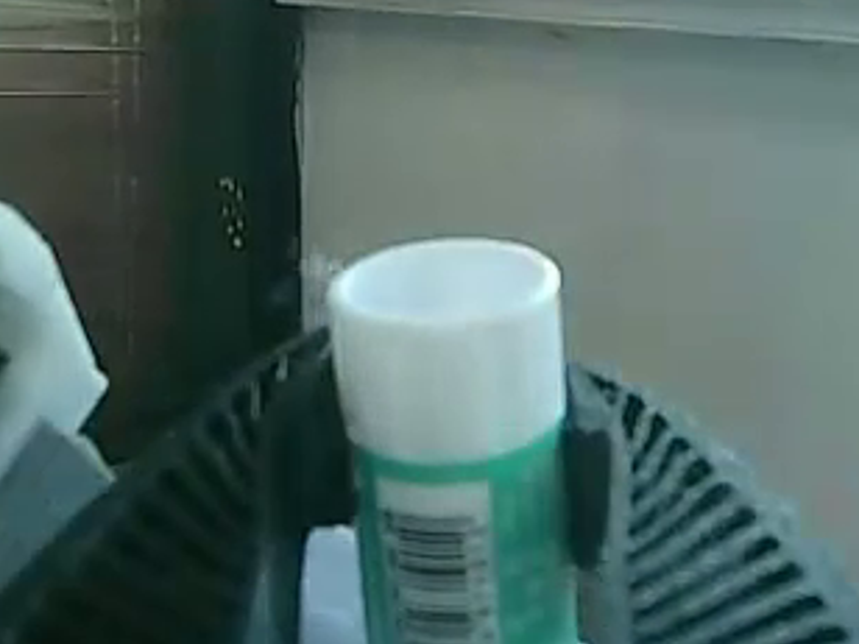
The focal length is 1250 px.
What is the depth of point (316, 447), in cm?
11.2
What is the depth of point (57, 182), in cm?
64.9
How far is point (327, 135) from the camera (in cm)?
66.6
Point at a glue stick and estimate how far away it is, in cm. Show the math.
Location: (450, 581)
Edge pixels: (358, 529), (564, 518)
Span in the image = sqrt((564 - 358)^2 + (529 - 518)^2) = 206 px
Actual span: about 1.9 cm
Distance = focal length * actual span / span in the image = 1250 * 1.9 / 206 = 11.5 cm
